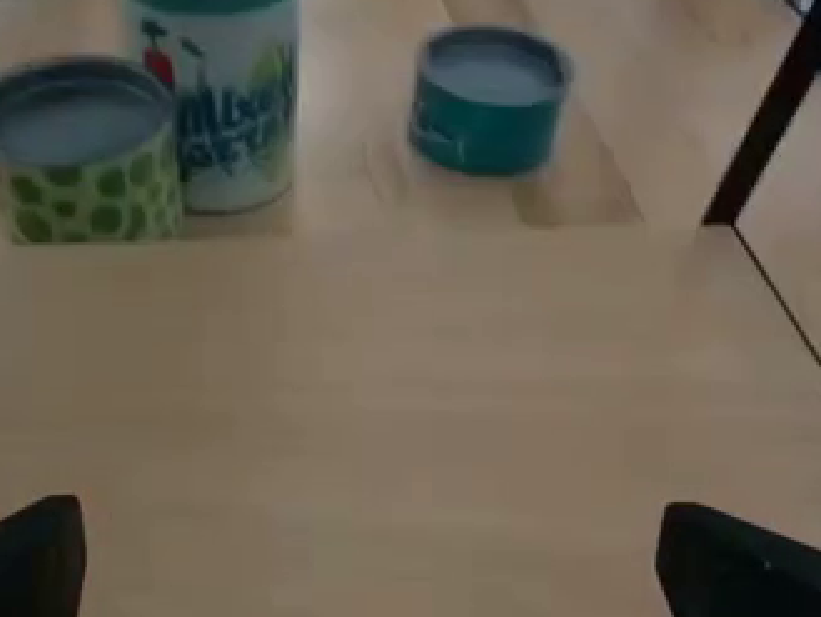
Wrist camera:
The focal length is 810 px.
Give the horizontal direction the green-dotted can at 83,151 has to move in to be centred in the image. -> Right.
To bring the teal can at 492,93 to the green-dotted can at 83,151, is the motion to the right or to the left in the image? -> Left.
If the goal is to close the gap to the green-dotted can at 83,151, should the gripper travel up or down in the image? -> Up.
